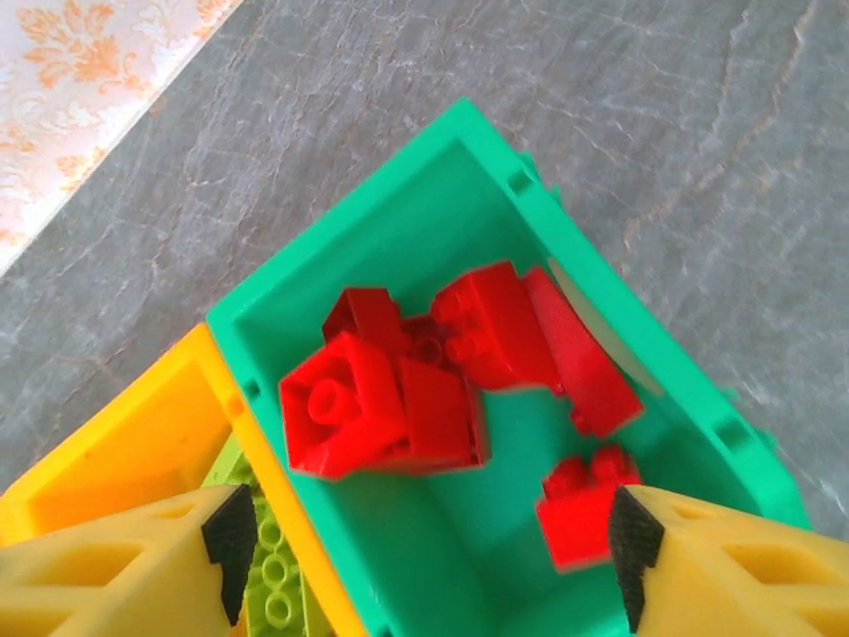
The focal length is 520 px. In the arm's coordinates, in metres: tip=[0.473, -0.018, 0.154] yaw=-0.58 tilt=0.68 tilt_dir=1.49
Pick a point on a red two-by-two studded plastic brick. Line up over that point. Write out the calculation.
Red two-by-two studded plastic brick: pixel (573, 511)
Going straight down, the gripper lands at: (545, 438)
Gap right in the image ~ 0.017 m
Gap up in the image ~ -0.015 m
Image right, in the arm's axes = (cos(yaw), sin(yaw)) = (cos(-0.58), sin(-0.58)) = (0.836, -0.548)
Image up, in the arm's axes = (-sin(yaw), cos(yaw)) = (0.548, 0.836)
Move = gap right * image right + gap up * image up = 0.017 * (0.836, -0.548) + (-0.015) * (0.548, 0.836) = (0.006, -0.022) m
Target = tip + move = (0.473, -0.018) + (0.006, -0.022) = (0.479, -0.040) m
Distance to move = sqrt(0.006**2 + (-0.022)**2) = 0.023 m
Already lined up (within 0.02 m)? 0.023 >= 0.02, so no
